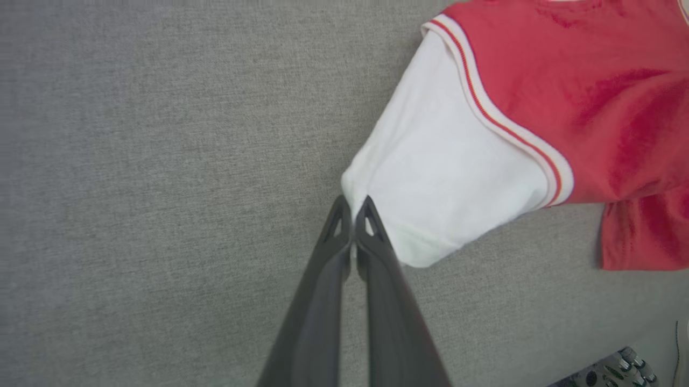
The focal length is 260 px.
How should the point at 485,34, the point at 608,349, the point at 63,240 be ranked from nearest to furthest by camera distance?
the point at 63,240 → the point at 485,34 → the point at 608,349

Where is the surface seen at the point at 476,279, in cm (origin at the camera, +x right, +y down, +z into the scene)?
(8.3, 6.0, 16.5)

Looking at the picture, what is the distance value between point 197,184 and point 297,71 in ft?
0.274

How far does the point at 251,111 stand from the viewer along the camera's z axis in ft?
0.475

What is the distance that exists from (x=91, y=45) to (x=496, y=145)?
0.233 meters

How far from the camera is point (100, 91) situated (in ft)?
0.436

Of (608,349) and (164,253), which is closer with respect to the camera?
(164,253)

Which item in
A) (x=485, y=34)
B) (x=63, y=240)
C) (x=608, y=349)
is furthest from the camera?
(x=608, y=349)

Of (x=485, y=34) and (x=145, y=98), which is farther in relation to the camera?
(x=485, y=34)

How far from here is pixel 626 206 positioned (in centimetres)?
17.8

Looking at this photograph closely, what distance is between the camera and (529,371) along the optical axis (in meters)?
0.176

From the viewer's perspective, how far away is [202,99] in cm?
14.1

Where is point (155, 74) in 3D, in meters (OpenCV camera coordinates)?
(-0.101, -0.059, 0.138)

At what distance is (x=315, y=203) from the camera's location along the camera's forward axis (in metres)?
0.148

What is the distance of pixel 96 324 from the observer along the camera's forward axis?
125mm

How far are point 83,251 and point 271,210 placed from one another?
0.312ft

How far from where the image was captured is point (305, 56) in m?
0.153

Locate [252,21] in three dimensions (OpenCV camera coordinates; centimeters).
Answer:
(-5.3, -9.4, 15.0)

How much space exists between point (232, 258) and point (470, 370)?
0.541 ft

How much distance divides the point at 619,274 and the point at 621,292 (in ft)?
0.051

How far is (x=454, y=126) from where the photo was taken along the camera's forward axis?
15.4cm

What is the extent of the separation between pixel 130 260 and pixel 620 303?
0.331 metres

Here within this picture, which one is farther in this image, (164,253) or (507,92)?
(507,92)
